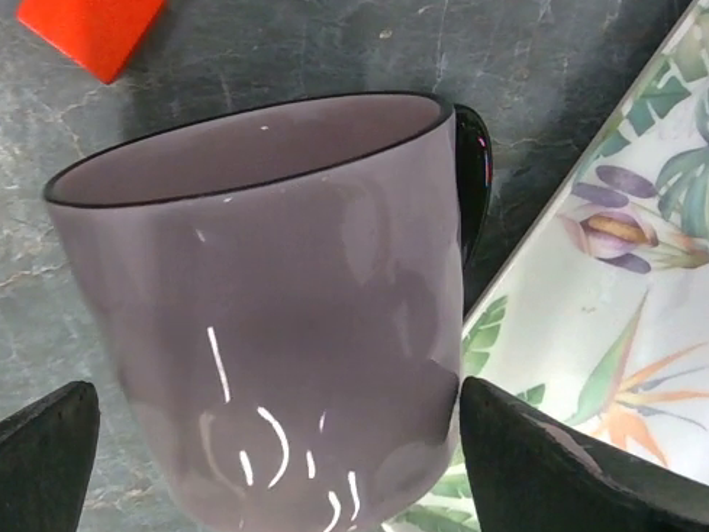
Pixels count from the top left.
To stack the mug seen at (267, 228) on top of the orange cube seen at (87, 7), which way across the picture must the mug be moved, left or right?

left

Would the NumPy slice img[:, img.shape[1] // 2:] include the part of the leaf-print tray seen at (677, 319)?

yes

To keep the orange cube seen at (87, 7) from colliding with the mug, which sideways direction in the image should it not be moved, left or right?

right

